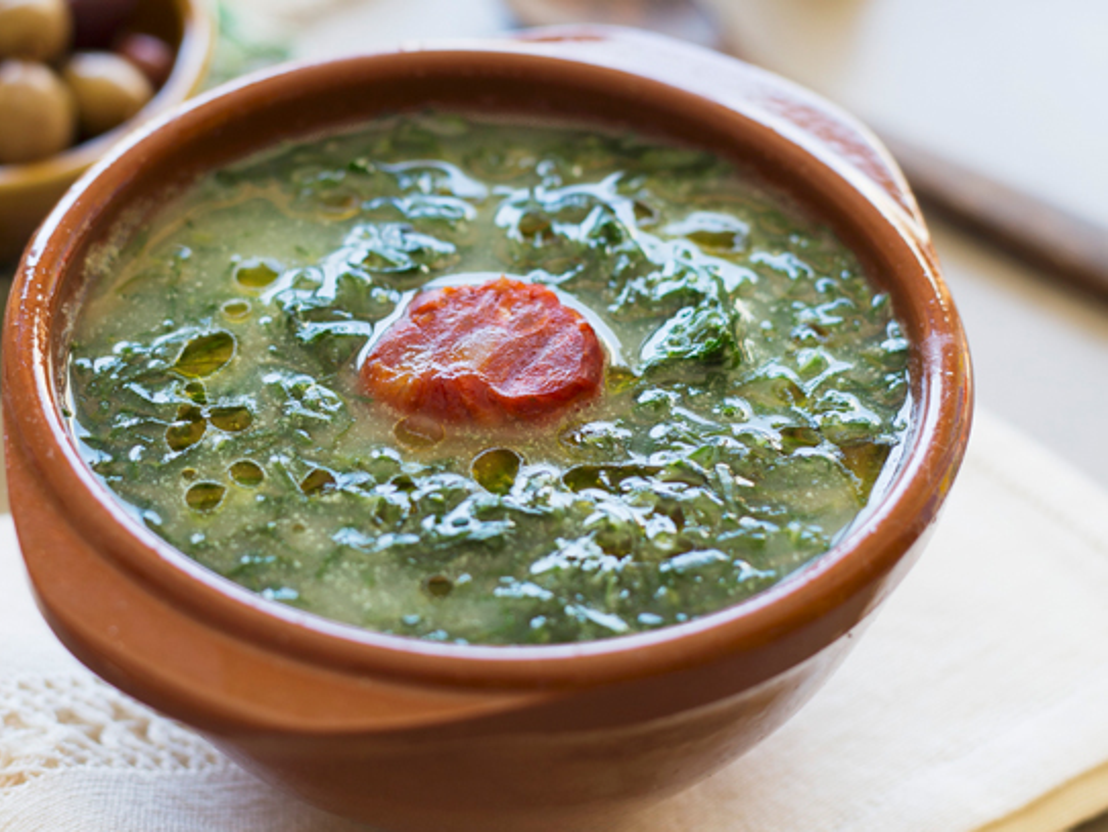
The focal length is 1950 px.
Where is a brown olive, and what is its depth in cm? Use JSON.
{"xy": [25, 113], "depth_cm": 43.6}
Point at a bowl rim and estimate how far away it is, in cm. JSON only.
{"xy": [495, 663], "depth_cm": 25.7}
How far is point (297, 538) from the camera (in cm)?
28.9
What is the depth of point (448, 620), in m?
0.28
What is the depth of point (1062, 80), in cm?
52.3
